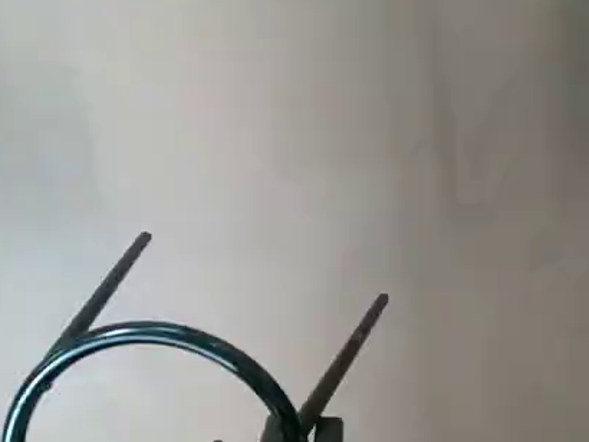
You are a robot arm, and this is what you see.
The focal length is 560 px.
Query: Give the 3D distance separating the point at (x=152, y=208) and the point at (x=535, y=323).
Result: 24.5 cm
Query: The point at (x=535, y=323) is how far from the camera?
Result: 33.1 cm
Query: Work out how far the point at (x=586, y=30) is from the camera's viewpoint.
Result: 30.0 cm
Query: Camera distance of the point at (x=569, y=425)?
Result: 33.9 cm
